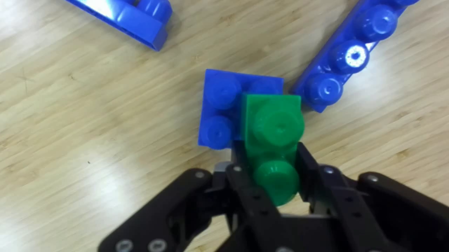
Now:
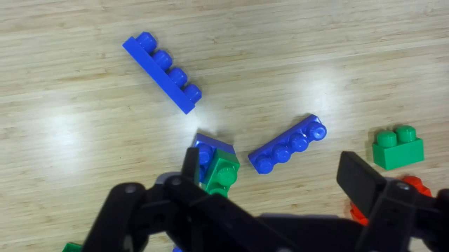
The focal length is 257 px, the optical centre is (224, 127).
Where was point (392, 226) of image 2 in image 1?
on the gripper
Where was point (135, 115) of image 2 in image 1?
[84, 86]
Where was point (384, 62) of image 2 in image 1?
out of view
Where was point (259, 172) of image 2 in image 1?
[319, 109]
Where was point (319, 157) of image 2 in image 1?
[419, 50]
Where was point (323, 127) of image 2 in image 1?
out of view
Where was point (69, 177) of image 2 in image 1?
[29, 216]
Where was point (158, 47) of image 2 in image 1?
out of view
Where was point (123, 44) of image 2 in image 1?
out of view
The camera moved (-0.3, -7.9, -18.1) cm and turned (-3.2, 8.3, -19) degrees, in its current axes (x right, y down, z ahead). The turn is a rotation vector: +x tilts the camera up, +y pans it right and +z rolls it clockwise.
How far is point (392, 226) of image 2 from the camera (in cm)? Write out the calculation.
Same point in image 1: it moves with the camera, so can't triangulate
Depth ≈ 8.4 cm
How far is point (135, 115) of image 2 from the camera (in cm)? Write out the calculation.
Same point in image 1: (84, 86)
Lens distortion: small
With the camera's turn undone = (84, 86) rotated by (3.2, -8.3, 19) degrees = (56, 12)
Parallax in y = 12 − 115 = -103 px
Pixels from centre = 12 − 127 = -115 px
Depth = (focal length × move down − pixels from centre × move ahead) / parallax = (257 × (-7.9) − (-115) × (-18.1)) / (-103) = (-2030.3 − 2081.5) / (-103) = -4111.8 / (-103) = 39.9 cm
